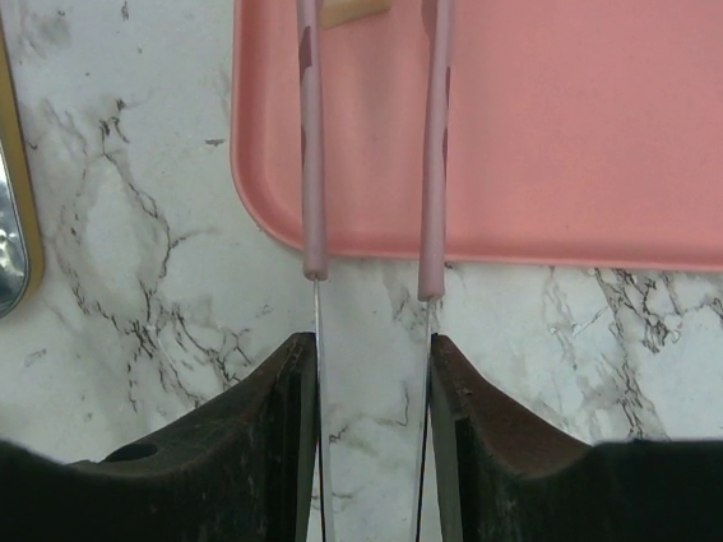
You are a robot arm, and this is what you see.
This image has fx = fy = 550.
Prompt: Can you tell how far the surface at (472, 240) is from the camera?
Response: Approx. 20.5 centimeters.

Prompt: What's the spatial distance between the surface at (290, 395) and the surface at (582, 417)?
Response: Approx. 15.4 centimeters.

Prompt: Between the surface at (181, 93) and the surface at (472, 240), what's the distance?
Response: Approx. 11.9 centimeters.

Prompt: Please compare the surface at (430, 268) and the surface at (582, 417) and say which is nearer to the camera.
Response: The surface at (430, 268).

